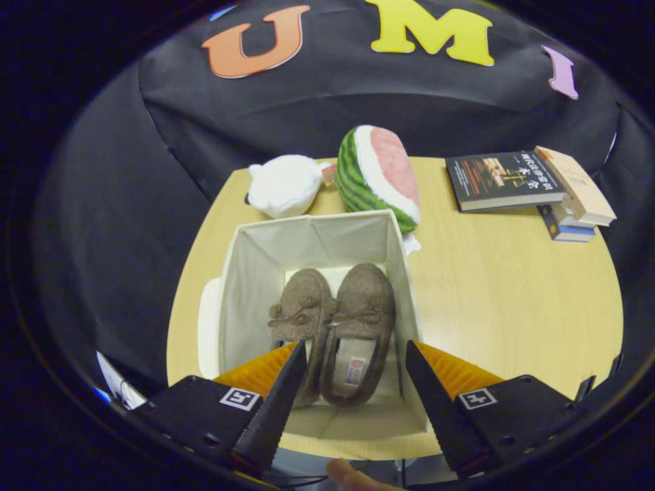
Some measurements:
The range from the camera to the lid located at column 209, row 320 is 397 millimetres.
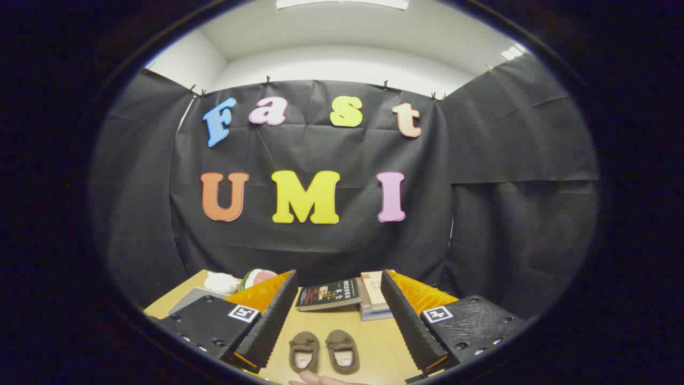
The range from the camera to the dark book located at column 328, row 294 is 574 millimetres.
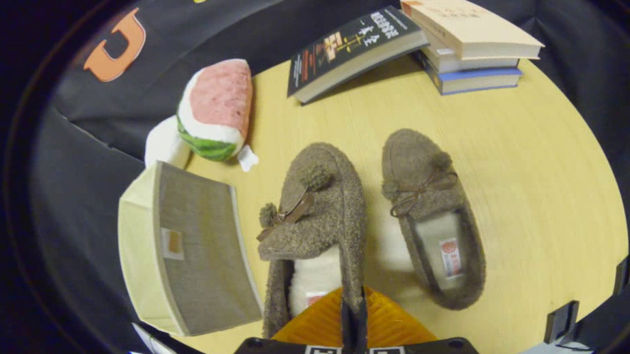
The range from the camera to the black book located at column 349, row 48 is 313 millimetres.
